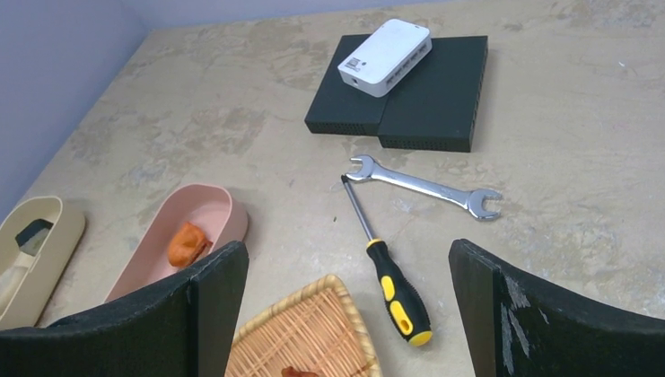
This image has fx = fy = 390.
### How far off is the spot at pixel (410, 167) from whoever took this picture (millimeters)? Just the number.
422

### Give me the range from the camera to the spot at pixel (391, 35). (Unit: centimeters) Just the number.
47.6

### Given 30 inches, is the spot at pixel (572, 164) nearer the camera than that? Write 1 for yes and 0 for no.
1

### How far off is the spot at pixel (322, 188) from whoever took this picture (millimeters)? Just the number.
446

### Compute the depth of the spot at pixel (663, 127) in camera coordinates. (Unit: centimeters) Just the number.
34.8

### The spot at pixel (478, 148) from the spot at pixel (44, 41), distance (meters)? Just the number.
0.721

